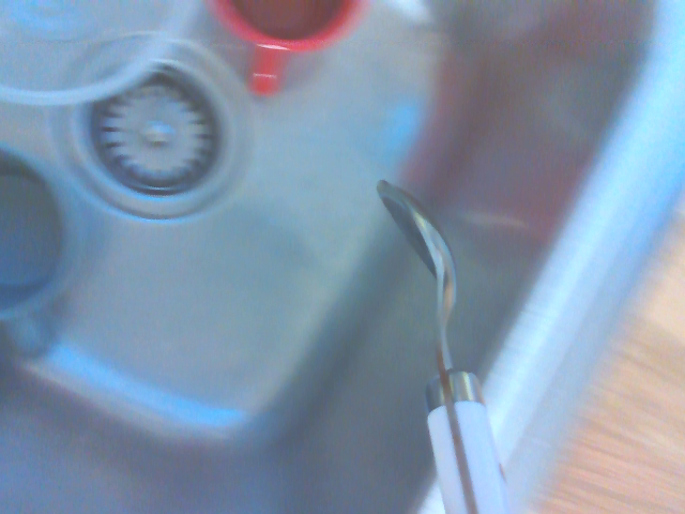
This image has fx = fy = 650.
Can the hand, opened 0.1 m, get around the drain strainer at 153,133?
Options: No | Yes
Yes
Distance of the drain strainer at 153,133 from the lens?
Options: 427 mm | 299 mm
427 mm
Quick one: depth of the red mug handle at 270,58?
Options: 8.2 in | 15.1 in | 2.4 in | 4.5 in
15.1 in
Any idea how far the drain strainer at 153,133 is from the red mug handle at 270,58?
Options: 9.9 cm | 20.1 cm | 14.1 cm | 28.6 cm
9.9 cm
